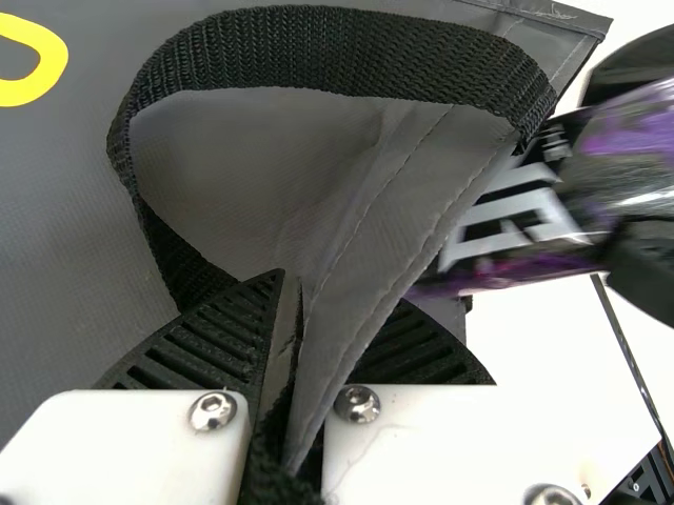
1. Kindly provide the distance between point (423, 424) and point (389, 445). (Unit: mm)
7 millimeters
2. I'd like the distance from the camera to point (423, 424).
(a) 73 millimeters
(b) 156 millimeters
(a)
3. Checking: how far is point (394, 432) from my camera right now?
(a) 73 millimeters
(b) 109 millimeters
(a)
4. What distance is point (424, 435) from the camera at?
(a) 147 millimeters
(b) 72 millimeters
(b)
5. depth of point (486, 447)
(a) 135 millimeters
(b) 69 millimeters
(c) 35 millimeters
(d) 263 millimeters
(b)
